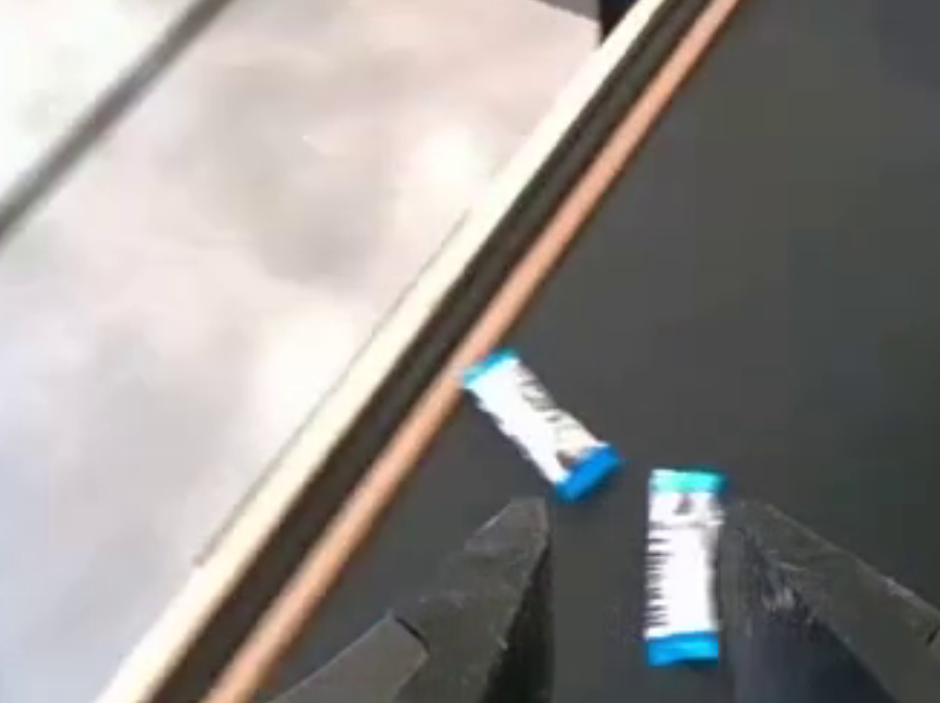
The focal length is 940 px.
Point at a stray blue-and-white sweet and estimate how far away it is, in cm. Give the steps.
Position in the image: (572, 459)
Endpoints: (478, 364), (598, 484)
Span in the image = sqrt((598 - 478)^2 + (484 - 364)^2) = 170 px
Actual span: about 9.2 cm
Depth = focal length * actual span / span in the image = 940 * 9.2 / 170 = 50.9 cm
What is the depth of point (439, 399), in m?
0.503
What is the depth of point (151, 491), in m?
1.469
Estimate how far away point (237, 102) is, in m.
1.810
